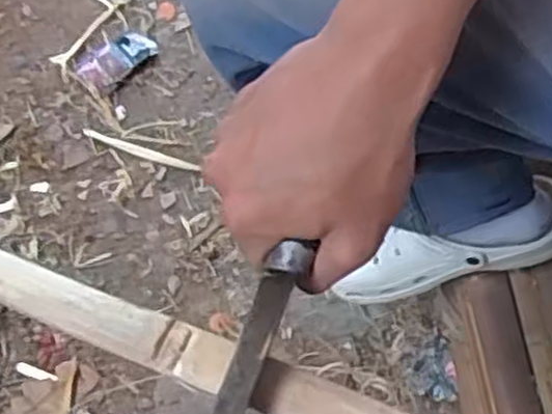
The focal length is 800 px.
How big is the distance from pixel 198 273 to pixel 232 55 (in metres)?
0.67

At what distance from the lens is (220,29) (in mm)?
446

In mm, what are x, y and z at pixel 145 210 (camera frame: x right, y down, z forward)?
(-178, 6, 1134)

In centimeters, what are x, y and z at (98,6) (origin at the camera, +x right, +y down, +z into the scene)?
(-25.4, -28.7, 122.7)

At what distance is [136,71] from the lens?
46.46 inches

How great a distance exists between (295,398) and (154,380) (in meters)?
0.76

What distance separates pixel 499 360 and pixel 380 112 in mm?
540

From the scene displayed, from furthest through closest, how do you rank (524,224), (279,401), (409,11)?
(524,224)
(279,401)
(409,11)

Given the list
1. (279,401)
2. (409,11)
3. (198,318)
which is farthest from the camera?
(198,318)

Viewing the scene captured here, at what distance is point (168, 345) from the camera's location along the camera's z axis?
1.176 feet

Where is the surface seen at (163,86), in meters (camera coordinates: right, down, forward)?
(-0.157, -0.169, 1.181)

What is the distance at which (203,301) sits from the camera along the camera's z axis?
108.3 centimetres

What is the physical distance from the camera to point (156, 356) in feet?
1.18

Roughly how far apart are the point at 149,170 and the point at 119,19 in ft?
0.76

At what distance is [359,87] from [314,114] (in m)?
0.02

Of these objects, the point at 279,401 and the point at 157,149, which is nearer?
the point at 279,401

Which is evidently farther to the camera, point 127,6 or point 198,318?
point 127,6

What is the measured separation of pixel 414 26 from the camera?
1.016 ft

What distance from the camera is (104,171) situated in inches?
45.37

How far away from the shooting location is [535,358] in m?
0.78

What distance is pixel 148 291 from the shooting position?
1093mm

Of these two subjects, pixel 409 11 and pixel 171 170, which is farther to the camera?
pixel 171 170

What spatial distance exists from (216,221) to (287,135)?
797 millimetres
